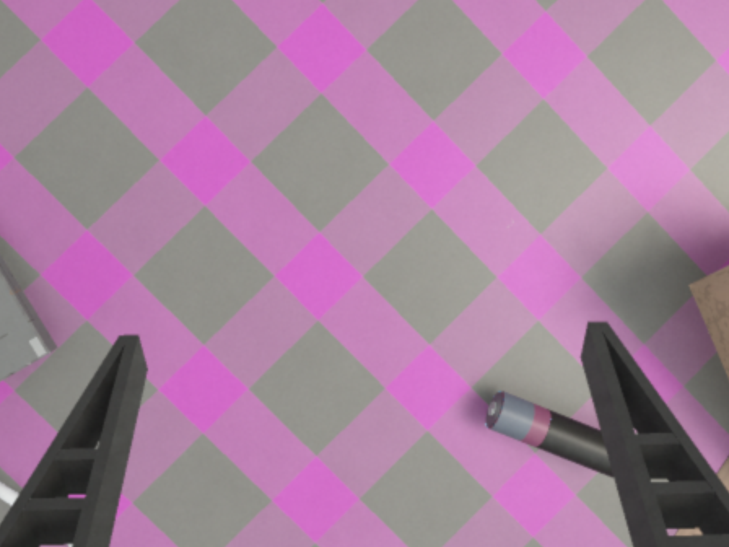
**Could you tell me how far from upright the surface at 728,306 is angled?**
0 degrees

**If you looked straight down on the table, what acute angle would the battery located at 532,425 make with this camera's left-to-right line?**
23 degrees

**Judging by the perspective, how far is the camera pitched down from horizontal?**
82 degrees

